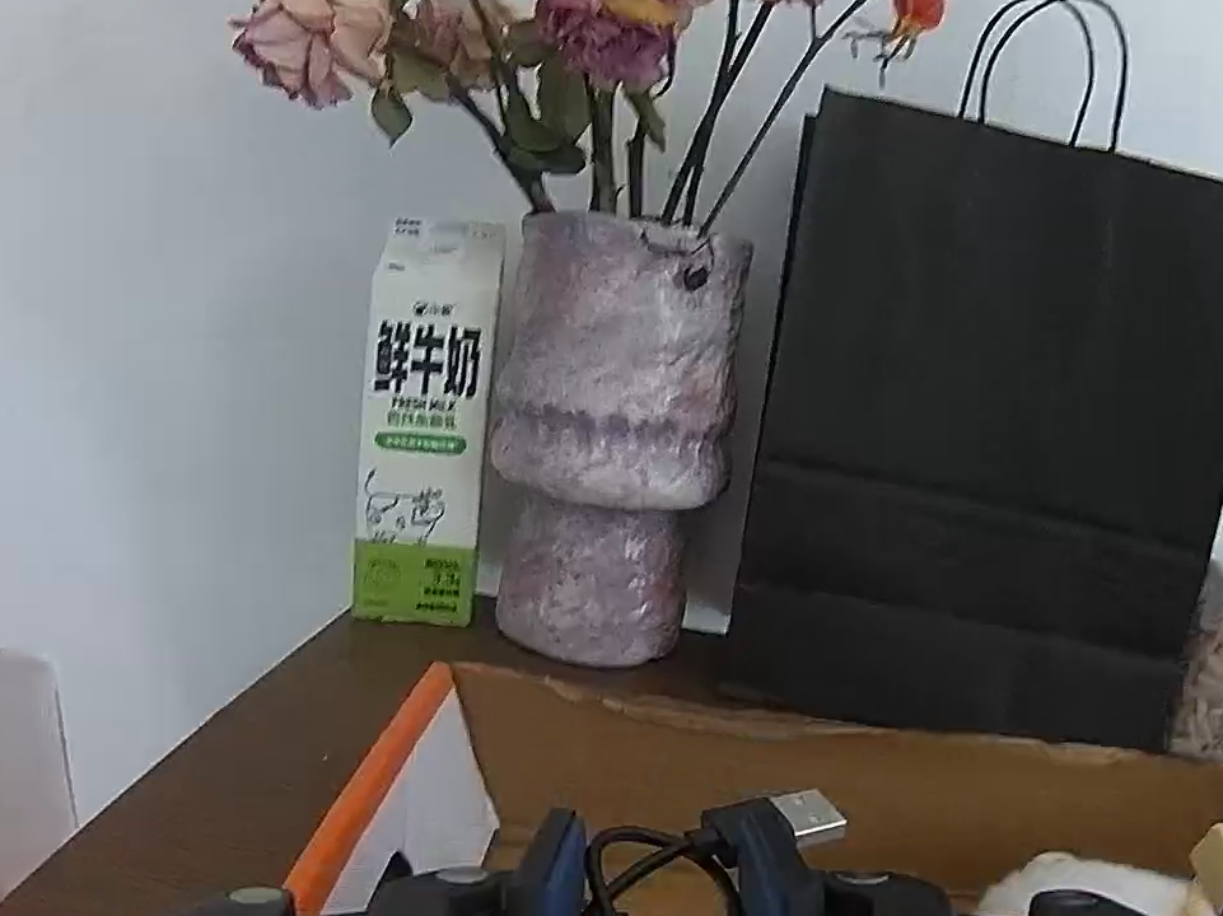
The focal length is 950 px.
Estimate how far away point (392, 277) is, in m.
0.480
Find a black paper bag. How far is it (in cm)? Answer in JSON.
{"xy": [1016, 326], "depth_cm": 44.3}
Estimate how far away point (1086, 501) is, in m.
0.456
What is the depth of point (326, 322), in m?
0.595
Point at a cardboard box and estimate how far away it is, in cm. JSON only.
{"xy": [479, 751], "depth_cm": 33.6}
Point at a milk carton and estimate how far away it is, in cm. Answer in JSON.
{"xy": [435, 286], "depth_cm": 48.4}
